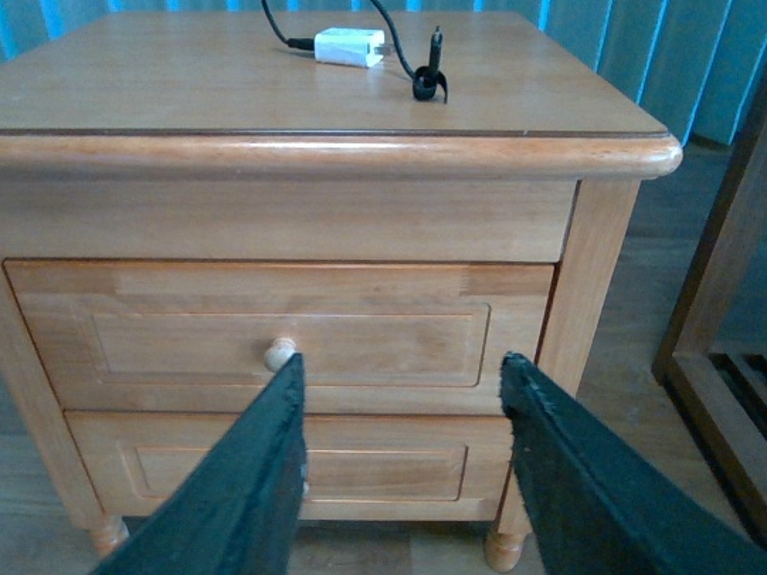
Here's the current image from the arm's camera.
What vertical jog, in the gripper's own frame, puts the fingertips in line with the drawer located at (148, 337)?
Down: 0.195 m
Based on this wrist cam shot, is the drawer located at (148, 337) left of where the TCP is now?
Yes
